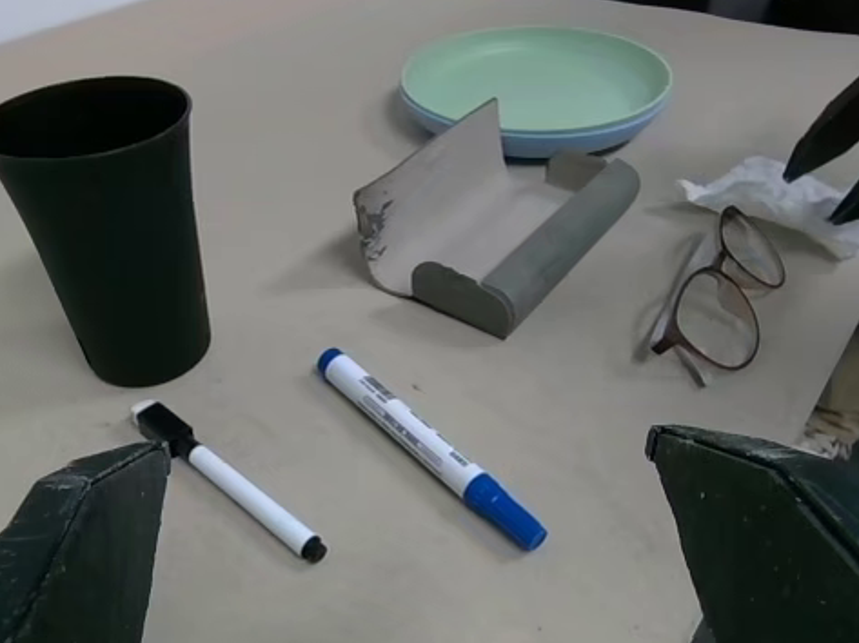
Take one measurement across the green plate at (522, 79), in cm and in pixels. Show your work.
Actual size ≈ 18.7 cm
Opposite edges: (404, 79), (671, 79)
Apparent size = 671 - 404 = 267 px
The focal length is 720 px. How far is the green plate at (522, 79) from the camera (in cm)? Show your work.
Distance from the camera = focal length × actual size / apparent size = 720 × 18.7 / 267 = 50.4 cm
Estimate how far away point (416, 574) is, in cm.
24.5
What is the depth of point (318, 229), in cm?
40.9
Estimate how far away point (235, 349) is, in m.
0.335
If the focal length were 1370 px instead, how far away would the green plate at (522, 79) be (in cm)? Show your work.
Distance from the camera = focal length × actual size / apparent size = 1370 × 18.7 / 267 = 96.0 cm
